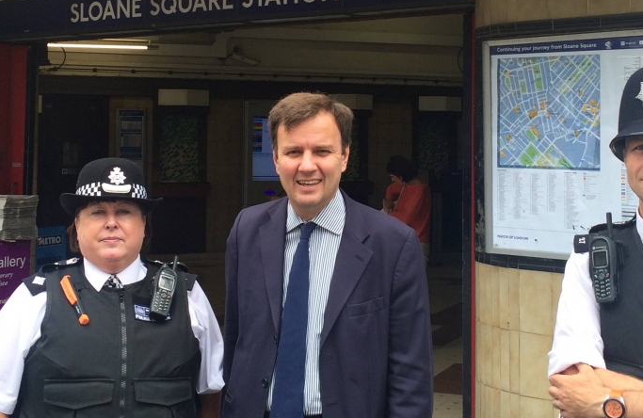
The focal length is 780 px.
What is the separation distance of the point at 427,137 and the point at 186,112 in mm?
4059

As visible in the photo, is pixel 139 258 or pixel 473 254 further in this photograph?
pixel 473 254

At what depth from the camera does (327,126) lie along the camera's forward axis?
230cm

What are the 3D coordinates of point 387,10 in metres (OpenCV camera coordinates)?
(0.43, -1.30, 5.12)

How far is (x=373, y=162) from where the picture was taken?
13057 millimetres

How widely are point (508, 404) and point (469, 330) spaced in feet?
1.75

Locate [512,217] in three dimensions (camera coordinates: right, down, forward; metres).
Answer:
(1.07, 0.05, 4.36)

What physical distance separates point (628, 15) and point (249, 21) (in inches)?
113

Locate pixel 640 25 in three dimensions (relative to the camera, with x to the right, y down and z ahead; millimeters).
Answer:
(1606, -921, 3915)

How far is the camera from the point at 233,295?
2.49 meters

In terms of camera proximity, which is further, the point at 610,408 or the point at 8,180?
the point at 8,180

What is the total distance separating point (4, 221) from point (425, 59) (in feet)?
23.4

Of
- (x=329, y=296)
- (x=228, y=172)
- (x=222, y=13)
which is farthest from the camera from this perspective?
(x=228, y=172)

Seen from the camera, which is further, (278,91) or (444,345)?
(278,91)

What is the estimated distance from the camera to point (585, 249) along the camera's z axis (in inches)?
84.7

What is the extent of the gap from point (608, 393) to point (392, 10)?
3.64 metres

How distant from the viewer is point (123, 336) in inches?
90.5

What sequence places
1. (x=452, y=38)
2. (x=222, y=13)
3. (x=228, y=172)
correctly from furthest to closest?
(x=228, y=172)
(x=452, y=38)
(x=222, y=13)

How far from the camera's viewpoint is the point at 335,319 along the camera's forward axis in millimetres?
2249

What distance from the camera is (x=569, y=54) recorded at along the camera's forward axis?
4146 millimetres

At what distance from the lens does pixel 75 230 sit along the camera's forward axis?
2.54 metres

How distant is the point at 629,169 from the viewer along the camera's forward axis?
210 cm

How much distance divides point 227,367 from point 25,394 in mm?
607
